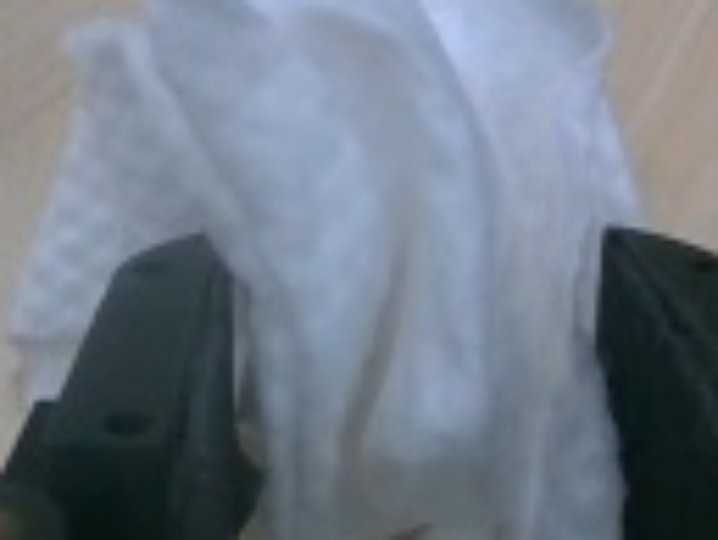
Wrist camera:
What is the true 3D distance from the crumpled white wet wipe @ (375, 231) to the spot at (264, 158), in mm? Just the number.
10

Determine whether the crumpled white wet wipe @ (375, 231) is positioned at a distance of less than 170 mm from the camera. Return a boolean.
true

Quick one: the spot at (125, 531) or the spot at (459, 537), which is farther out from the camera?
spot at (459, 537)

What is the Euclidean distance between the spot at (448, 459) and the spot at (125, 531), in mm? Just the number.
30

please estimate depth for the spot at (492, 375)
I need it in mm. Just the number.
91

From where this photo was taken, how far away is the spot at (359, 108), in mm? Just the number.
93

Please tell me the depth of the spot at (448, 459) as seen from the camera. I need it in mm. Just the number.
92

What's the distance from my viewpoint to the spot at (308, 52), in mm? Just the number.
93

